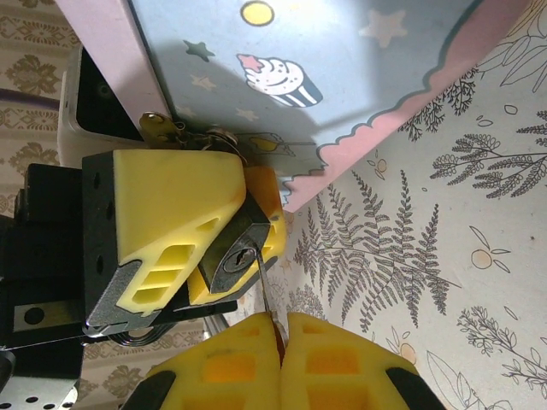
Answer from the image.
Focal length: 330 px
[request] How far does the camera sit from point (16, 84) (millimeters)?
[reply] 540
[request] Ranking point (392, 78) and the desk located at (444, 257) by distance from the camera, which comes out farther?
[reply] desk located at (444, 257)
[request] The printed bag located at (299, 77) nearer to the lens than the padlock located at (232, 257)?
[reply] Yes
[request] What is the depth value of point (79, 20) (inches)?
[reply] 2.5
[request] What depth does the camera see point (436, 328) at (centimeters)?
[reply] 15.3
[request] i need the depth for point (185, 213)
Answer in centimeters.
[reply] 9.1
